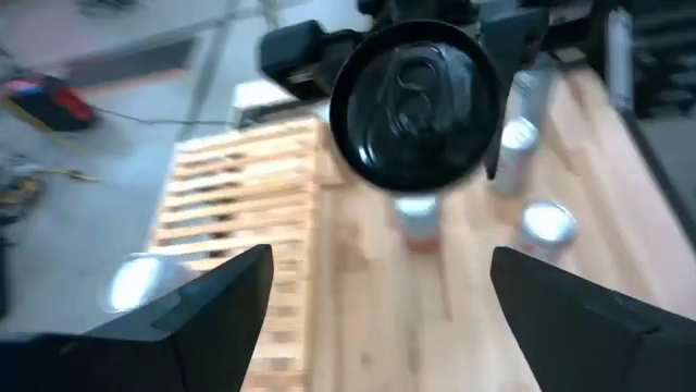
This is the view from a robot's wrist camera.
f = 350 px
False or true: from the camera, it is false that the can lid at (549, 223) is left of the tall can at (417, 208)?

true

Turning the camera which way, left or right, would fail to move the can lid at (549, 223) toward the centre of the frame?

left

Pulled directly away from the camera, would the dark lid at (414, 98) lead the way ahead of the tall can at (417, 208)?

no

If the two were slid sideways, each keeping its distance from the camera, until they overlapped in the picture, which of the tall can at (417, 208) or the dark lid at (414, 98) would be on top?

the dark lid

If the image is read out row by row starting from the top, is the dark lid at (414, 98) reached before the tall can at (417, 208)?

yes

